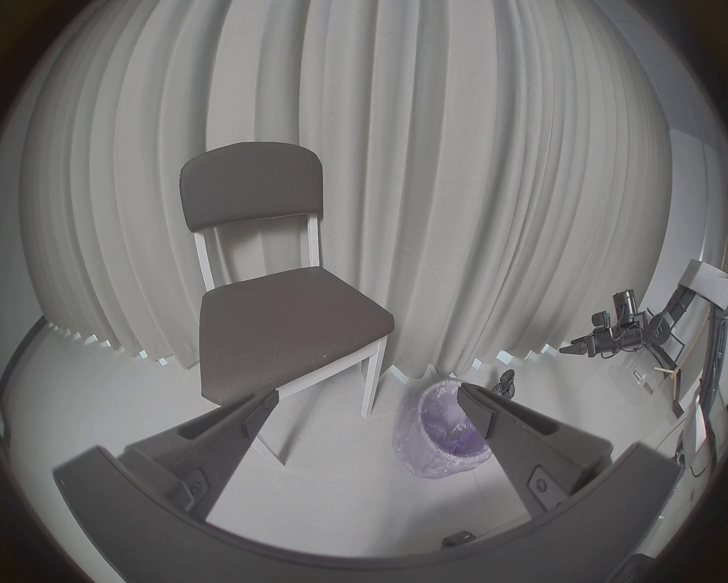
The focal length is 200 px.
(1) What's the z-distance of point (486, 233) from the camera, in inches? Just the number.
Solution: 20.5
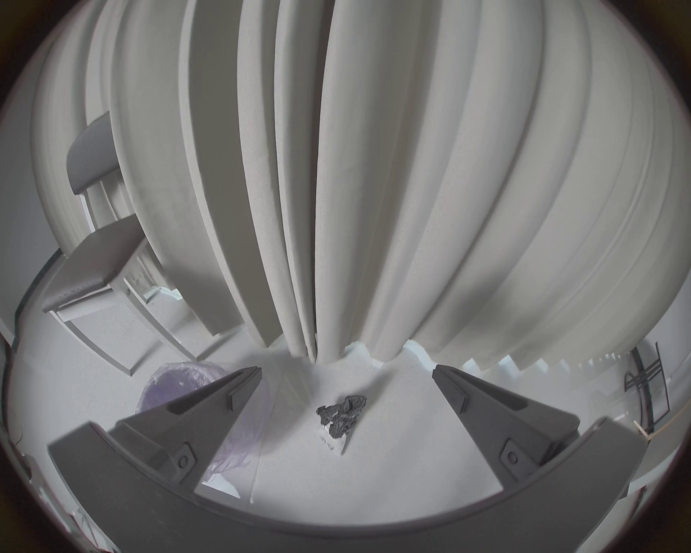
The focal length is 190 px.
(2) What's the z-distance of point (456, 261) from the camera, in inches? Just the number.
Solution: 11.6
